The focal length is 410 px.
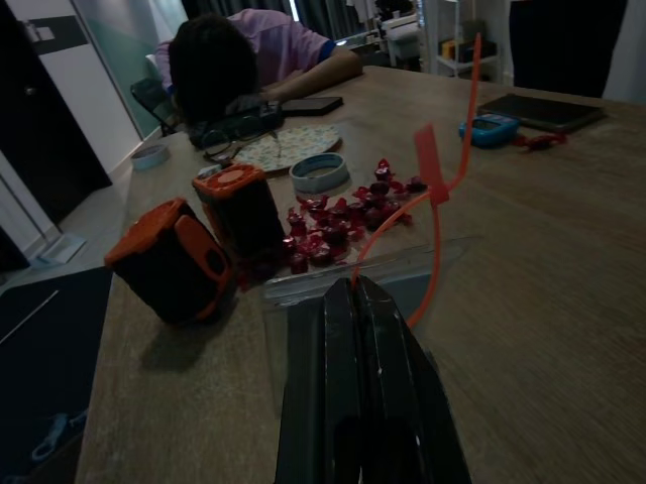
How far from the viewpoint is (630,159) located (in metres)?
0.41

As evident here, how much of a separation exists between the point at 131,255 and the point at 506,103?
557mm

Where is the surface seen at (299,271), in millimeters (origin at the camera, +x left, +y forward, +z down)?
(24, 392, 27)

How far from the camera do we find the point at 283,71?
1114 millimetres

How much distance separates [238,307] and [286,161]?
1.087 feet

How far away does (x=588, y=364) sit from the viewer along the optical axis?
0.24m

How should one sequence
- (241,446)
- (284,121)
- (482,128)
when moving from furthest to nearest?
1. (284,121)
2. (482,128)
3. (241,446)

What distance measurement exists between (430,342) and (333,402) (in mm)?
232

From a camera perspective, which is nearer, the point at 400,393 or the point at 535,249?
the point at 400,393

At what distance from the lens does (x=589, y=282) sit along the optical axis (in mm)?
289

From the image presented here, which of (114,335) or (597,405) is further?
(114,335)

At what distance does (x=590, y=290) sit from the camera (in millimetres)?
282

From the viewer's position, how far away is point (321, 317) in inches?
3.26

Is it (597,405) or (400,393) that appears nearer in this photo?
(400,393)

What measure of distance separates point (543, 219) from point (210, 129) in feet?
2.29

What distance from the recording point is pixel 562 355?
247mm

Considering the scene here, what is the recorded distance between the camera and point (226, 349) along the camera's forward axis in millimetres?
329

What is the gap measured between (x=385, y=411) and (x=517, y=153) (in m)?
0.49

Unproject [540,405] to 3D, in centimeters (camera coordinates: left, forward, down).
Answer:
(-12.0, 22.5, 9.1)

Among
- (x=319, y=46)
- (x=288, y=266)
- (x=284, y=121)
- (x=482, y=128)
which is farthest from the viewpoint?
(x=319, y=46)

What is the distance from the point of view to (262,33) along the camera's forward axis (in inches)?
42.81

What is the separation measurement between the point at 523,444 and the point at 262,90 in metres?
0.96

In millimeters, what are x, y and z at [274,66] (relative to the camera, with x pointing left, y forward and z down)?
(140, 1113, -488)
